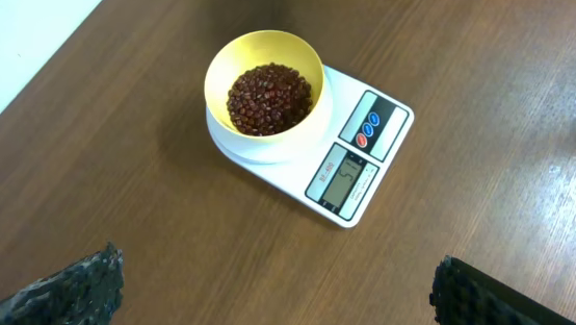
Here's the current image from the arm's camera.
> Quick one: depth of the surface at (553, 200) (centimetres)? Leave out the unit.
34.9
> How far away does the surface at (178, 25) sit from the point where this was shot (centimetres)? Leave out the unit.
46.8
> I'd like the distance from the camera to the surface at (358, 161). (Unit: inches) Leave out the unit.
14.3
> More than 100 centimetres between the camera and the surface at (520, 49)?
No.
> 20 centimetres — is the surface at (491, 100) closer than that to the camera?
No.
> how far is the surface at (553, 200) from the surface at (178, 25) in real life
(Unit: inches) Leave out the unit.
19.8
